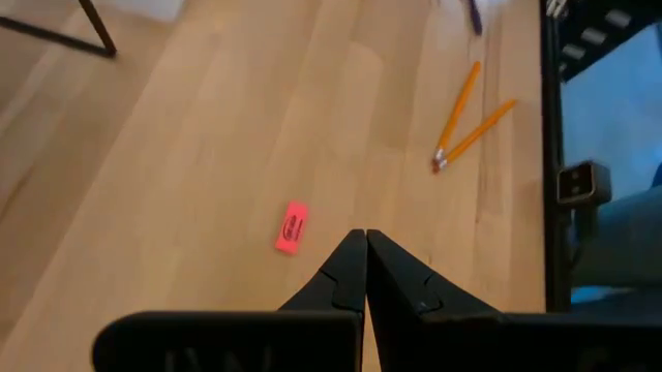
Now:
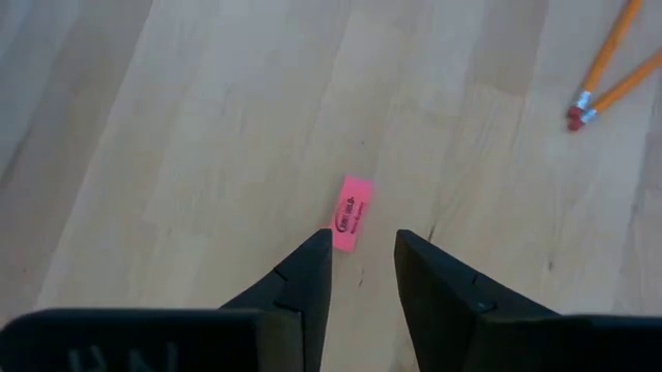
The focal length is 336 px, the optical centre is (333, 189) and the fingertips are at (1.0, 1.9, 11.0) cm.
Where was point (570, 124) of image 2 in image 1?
[434, 169]
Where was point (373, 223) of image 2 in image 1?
[310, 234]
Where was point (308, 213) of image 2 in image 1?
[262, 228]
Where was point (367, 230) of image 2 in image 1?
[305, 239]
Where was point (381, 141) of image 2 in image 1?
[313, 178]
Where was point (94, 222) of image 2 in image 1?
[87, 239]
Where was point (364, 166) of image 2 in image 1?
[302, 195]
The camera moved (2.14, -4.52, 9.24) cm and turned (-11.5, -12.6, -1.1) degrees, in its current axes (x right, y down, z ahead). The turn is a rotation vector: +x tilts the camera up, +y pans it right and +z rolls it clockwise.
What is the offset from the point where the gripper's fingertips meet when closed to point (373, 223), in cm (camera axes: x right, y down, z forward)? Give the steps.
In image 1: (310, 234)
Lens distortion: small
Corrected for the turn = (310, 234) rotated by (11.5, 12.6, 1.1) degrees = (384, 166)
Parallax in y = 166 - 223 = -57 px
Pixels from centre = 166 - 189 = -23 px
Depth = (focal length · move down - pixels from centre · move ahead) / parallax = (336 · (-4.52) - (-23) · 9.24) / (-57) = (-1518.72 - (-212.52)) / (-57) = -1306.2 / (-57) = 22.9 cm
Right of the camera = (x - centre x) · depth / focal length = (373 - 333) · 22.9 / 336 = 2.7 cm
Down from the camera = (y - centre y) · depth / focal length = (223 - 189) · 22.9 / 336 = 2.3 cm
Offset = (right, down, depth) - fingertips = (2.7, 2.3, 22.9) - (1.0, 1.9, 11.0) = (1.7, 0.4, 11.9) cm
Would closing now pinch that exact spot? no
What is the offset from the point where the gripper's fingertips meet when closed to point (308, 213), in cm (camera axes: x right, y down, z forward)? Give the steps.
In image 1: (262, 228)
Lens distortion: small
Corrected for the turn = (262, 228) rotated by (11.5, 12.6, 1.1) degrees = (337, 159)
Parallax in y = 159 - 213 = -54 px
Pixels from centre = 159 - 189 = -30 px
Depth = (focal length · move down - pixels from centre · move ahead) / parallax = (336 · (-4.52) - (-30) · 9.24) / (-54) = (-1518.72 - (-277.2)) / (-54) = -1241.52 / (-54) = 23.0 cm
Right of the camera = (x - centre x) · depth / focal length = (308 - 333) · 23.0 / 336 = -1.7 cm
Down from the camera = (y - centre y) · depth / focal length = (213 - 189) · 23.0 / 336 = 1.6 cm
Offset = (right, down, depth) - fingertips = (-1.7, 1.6, 23.0) - (1.0, 1.9, 11.0) = (-2.7, -0.3, 12.0) cm
Would closing now pinch that exact spot? no
